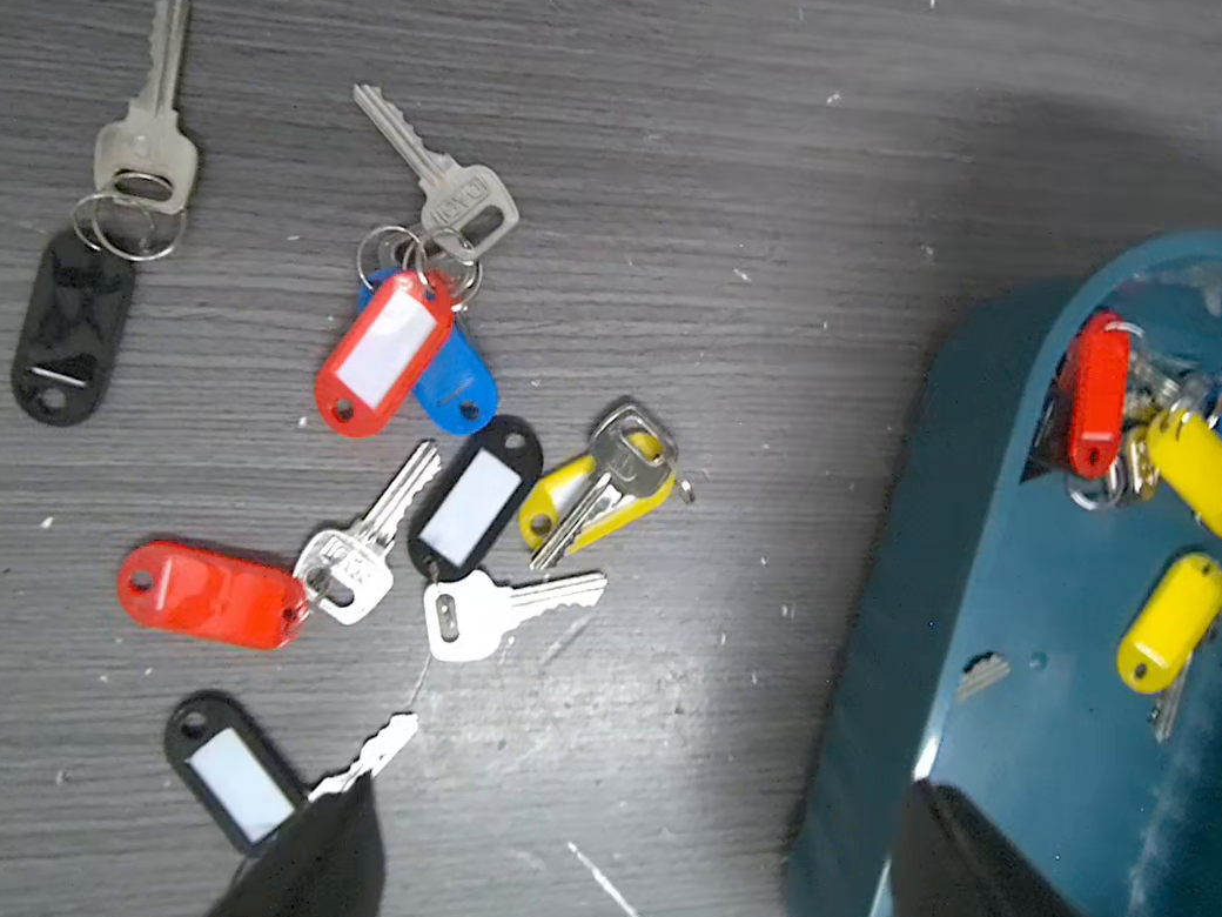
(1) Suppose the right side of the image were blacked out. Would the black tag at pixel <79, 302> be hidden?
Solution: no
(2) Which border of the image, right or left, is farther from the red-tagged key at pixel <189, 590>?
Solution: right
